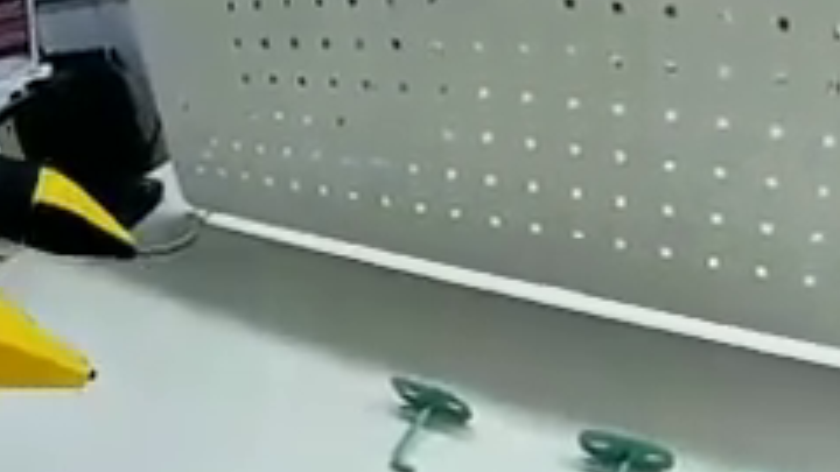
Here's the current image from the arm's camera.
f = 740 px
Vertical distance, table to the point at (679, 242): 0.057 m
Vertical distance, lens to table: 0.256 m
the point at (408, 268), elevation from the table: 0.000 m
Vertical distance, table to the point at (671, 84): 0.141 m
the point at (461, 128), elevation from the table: 0.104 m
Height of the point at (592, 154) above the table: 0.099 m
